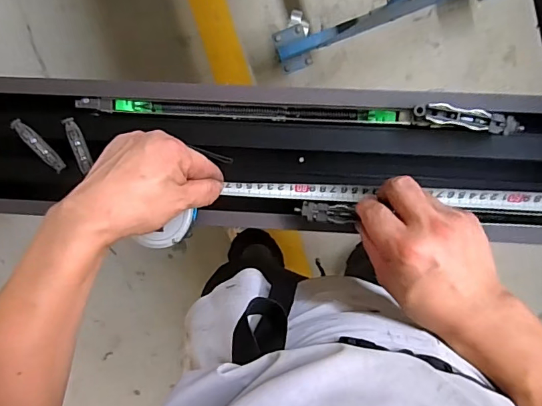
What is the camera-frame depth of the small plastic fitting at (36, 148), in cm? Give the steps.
Edges: (13, 120), (63, 170)
True size across the view ≈ 7.2 cm
Size in the image = √((63 − 13)² + (170 − 120)²) = 71 px
Focal length ≈ 440 px
Distance from the camera = focal length × true size / size in the image = 440 × 7.2 / 71 = 44.6 cm
